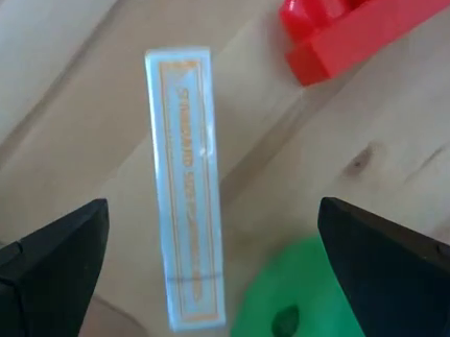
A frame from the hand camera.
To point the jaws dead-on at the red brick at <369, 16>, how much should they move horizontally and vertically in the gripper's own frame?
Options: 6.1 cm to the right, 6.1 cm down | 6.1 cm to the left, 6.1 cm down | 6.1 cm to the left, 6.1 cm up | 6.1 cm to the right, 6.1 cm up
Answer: 6.1 cm to the right, 6.1 cm up
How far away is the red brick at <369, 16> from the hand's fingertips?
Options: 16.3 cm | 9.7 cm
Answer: 9.7 cm
